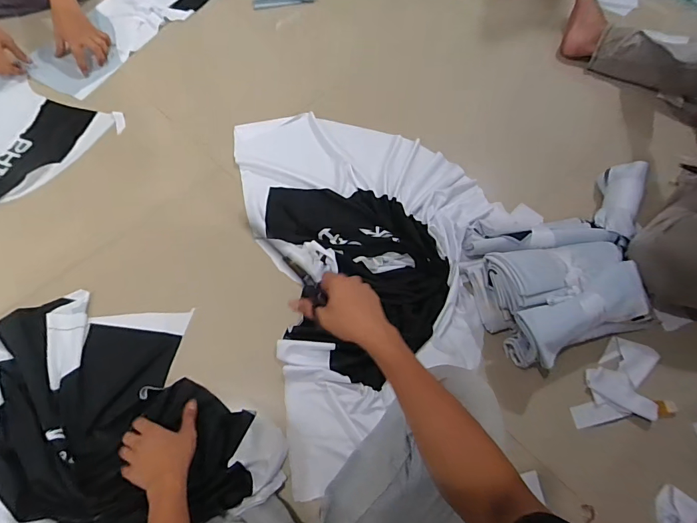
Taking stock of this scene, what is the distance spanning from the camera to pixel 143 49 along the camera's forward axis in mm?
1079

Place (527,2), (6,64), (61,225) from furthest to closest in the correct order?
(527,2) → (6,64) → (61,225)

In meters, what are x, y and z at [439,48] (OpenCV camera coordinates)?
(0.326, -0.757, 1.429)

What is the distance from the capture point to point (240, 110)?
42.40 inches

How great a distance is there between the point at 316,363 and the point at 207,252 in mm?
320

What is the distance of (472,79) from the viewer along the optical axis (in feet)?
4.51

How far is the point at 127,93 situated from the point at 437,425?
3.520 ft

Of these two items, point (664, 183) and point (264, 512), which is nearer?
point (264, 512)

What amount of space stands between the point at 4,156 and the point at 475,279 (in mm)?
1072

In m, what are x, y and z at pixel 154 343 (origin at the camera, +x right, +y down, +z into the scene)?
(-0.364, 0.154, 0.753)

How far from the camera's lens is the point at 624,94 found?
42.51 inches

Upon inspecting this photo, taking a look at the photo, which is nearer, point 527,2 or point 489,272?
point 489,272

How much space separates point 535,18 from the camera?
3.754 feet

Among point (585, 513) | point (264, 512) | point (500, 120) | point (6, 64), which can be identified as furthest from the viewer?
point (500, 120)

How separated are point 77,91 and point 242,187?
52.7 cm

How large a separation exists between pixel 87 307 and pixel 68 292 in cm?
5.4

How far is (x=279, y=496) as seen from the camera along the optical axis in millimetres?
650

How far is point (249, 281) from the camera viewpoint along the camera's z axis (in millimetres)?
791

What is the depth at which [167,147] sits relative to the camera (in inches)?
38.25

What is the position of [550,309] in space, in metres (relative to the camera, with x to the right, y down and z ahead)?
(0.367, 0.088, 0.730)

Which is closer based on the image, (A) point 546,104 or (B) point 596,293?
(B) point 596,293

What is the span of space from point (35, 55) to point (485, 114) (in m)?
1.33

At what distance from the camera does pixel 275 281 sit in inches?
31.04
